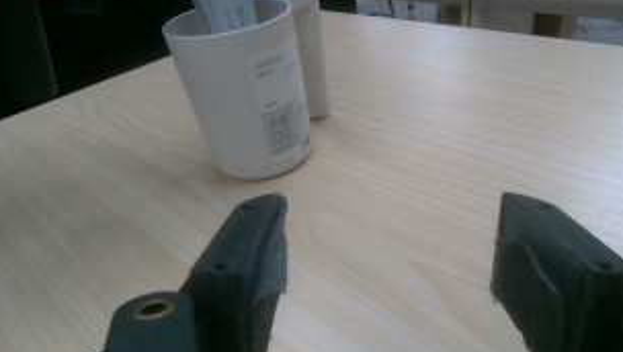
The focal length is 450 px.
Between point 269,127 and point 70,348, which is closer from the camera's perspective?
point 70,348

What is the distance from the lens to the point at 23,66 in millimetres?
256

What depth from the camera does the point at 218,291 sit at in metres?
0.07

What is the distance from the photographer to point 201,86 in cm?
26.0

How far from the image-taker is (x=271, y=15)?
0.936ft

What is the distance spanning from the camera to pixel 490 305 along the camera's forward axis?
183 millimetres

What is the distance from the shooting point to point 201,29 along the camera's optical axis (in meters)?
0.29

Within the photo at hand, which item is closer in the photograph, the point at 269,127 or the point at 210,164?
the point at 269,127

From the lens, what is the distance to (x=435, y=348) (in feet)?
0.56

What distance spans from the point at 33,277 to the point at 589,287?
0.888 feet

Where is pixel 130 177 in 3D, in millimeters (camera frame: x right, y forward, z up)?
(-127, 326, -1)

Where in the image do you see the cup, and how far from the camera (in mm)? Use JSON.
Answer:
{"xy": [248, 95], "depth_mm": 258}

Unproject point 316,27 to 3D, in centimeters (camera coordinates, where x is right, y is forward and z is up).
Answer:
(0.4, 31.3, 10.2)

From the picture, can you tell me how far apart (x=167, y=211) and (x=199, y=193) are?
0.92 inches

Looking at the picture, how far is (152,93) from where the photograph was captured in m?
0.46

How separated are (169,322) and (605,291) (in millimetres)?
65

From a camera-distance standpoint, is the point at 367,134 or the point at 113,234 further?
the point at 367,134

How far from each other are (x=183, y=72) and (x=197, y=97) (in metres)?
0.01
